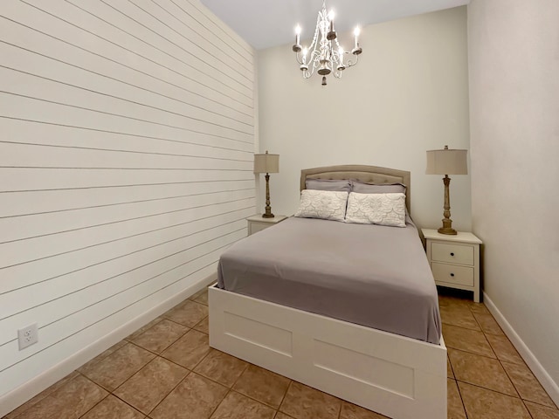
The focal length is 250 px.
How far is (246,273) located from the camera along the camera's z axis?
162 cm

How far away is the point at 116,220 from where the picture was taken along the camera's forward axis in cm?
183

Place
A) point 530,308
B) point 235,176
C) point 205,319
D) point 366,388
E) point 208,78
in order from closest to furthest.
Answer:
point 366,388, point 530,308, point 205,319, point 208,78, point 235,176

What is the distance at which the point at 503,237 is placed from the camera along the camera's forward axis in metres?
1.95

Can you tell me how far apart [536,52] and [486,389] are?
1.95 m

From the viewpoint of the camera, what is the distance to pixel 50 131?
1439 millimetres

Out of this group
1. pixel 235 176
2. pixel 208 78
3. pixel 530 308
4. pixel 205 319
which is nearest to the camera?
pixel 530 308

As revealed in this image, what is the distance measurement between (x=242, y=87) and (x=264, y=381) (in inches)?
128

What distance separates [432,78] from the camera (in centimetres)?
280

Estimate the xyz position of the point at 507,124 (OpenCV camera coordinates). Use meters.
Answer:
(1.67, -0.62, 1.84)

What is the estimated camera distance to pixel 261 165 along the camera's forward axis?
129 inches

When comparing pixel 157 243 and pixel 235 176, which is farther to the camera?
pixel 235 176

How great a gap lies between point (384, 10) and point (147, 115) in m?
2.71

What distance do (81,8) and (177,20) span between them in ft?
3.04

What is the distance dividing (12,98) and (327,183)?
2675 millimetres

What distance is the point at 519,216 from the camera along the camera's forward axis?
169 cm

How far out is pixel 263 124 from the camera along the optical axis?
368 cm

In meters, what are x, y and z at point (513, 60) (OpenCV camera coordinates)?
(1.61, -1.03, 1.73)

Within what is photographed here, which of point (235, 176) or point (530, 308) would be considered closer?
point (530, 308)

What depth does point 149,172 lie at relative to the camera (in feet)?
6.81

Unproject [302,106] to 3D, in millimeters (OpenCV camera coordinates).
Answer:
(316, -1400, 3420)

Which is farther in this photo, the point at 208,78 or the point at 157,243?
the point at 208,78

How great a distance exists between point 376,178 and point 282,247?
6.11 feet
